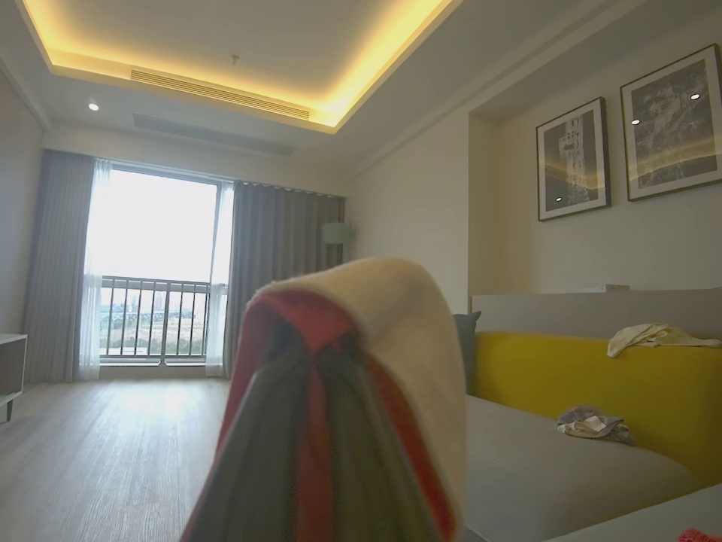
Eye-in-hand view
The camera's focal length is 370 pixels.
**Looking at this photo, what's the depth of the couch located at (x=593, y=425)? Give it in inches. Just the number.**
48

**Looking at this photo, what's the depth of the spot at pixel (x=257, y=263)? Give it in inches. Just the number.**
137

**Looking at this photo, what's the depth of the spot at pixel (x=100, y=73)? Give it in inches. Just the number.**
88

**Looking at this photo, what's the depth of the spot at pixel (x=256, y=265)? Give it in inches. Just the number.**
137

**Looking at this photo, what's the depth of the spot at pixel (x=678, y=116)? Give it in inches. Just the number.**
61

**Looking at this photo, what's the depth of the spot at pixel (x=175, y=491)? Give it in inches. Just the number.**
52

